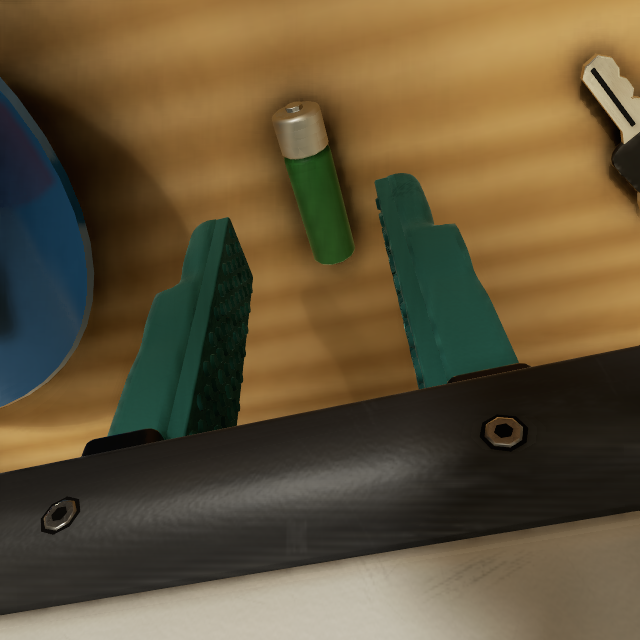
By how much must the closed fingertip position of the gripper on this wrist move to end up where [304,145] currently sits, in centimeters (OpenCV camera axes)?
(-0.2, -2.5, 0.9)

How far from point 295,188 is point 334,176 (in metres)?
0.012

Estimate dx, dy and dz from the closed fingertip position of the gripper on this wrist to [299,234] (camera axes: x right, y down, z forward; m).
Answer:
(-0.004, -0.005, 0.043)

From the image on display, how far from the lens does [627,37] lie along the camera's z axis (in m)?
0.158

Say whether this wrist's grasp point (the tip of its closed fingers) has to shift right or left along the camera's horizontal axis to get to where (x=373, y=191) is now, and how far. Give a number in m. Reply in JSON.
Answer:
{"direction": "right", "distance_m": 0.020}

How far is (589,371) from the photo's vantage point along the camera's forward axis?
63 mm

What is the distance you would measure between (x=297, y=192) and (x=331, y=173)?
0.012m

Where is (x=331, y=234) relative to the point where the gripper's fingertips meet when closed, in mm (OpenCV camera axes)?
(6, -3, 27)

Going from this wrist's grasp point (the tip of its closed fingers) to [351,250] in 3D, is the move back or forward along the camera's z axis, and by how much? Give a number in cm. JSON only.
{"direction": "forward", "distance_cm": 3.4}

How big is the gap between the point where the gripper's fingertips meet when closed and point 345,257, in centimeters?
3.5

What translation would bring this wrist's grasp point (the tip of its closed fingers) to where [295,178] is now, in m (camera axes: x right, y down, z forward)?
(-0.005, -0.018, 0.017)

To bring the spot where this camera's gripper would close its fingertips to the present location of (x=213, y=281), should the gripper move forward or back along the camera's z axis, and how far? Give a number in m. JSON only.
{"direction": "back", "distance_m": 0.027}

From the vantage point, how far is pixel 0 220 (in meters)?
0.181

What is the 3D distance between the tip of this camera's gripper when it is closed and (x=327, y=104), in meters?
0.043

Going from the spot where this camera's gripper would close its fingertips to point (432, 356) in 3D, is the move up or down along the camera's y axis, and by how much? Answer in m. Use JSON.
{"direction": "down", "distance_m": 0.029}

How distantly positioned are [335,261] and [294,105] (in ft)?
0.162

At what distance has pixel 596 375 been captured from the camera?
2.44 inches

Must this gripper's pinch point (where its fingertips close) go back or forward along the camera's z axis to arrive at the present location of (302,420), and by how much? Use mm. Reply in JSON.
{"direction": "back", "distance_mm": 83}

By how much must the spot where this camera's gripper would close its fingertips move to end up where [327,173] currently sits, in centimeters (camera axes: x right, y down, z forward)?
(0.5, -1.9, 1.7)

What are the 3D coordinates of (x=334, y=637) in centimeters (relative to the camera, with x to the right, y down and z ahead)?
(0.1, 2.6, 4.7)
